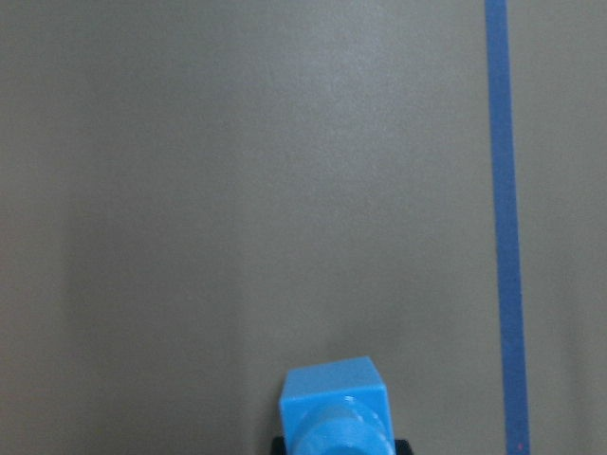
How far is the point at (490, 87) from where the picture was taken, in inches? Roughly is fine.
8 in
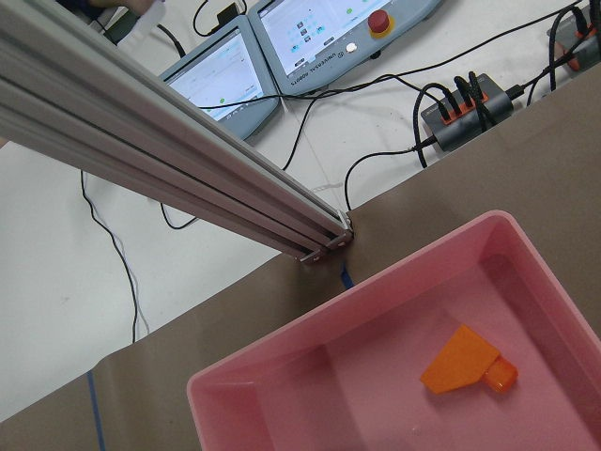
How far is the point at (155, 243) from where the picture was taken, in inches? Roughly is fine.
30 in
